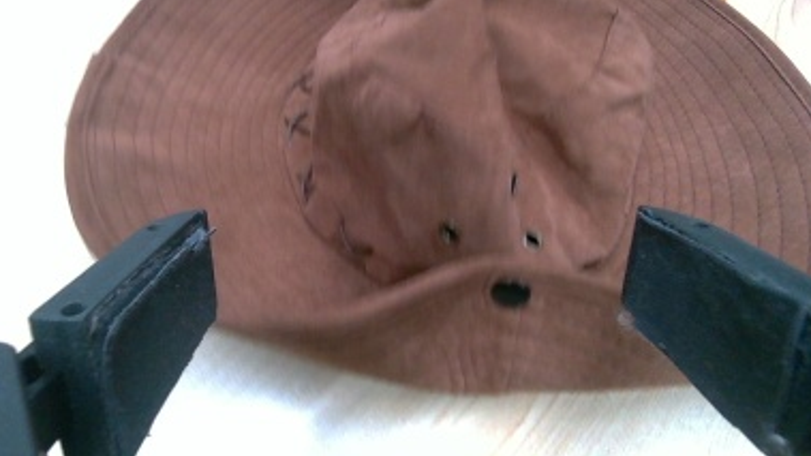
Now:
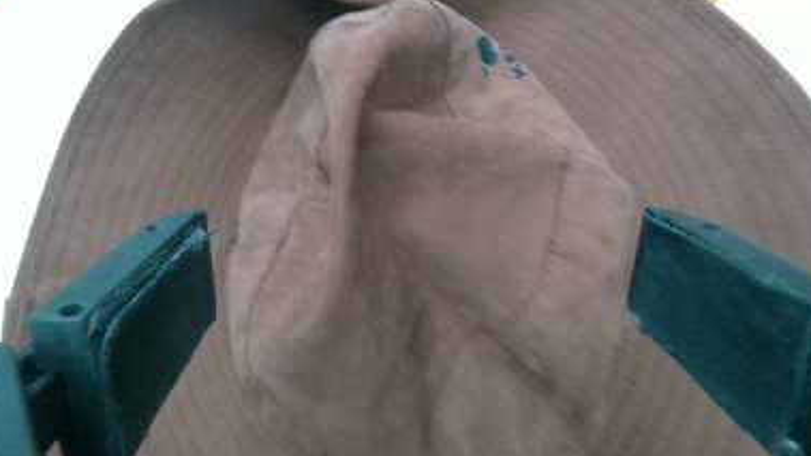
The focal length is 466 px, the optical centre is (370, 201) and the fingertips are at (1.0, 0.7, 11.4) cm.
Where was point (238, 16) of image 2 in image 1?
out of view
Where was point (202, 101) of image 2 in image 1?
out of view
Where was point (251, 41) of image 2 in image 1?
out of view
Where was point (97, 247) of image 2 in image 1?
[176, 56]
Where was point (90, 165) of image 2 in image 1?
out of view
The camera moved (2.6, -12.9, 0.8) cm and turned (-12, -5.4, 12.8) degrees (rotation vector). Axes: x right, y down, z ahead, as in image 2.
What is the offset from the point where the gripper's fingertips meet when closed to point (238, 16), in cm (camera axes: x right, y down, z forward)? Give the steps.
Same point in image 1: out of view, so can't triangulate
Estimated depth ≈ 23.8 cm
Right of the camera = (x - centre x) × depth / focal length = (238 - 370) × 23.8 / 466 = -6.7 cm
Down from the camera = (y - centre y) × depth / focal length = (16 - 201) × 23.8 / 466 = -9.4 cm
Offset = (right, down, depth) - fingertips = (-6.7, -9.4, 23.8) - (1.0, 0.7, 11.4) = (-7.7, -10.1, 12.4) cm
If I closed now, would that point be between the fingertips? no
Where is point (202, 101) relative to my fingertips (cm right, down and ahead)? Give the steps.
Same point in image 1: out of view, so can't triangulate
Estimated depth ≈ 24.0 cm
Right of the camera = (x - centre x) × depth / focal length = (202 - 370) × 24.0 / 466 = -8.7 cm
Down from the camera = (y - centre y) × depth / focal length = (101 - 201) × 24.0 / 466 = -5.2 cm
Offset = (right, down, depth) - fingertips = (-8.7, -5.2, 24.0) - (1.0, 0.7, 11.4) = (-9.7, -5.9, 12.6) cm
If I closed now, would that point be between the fingertips? no
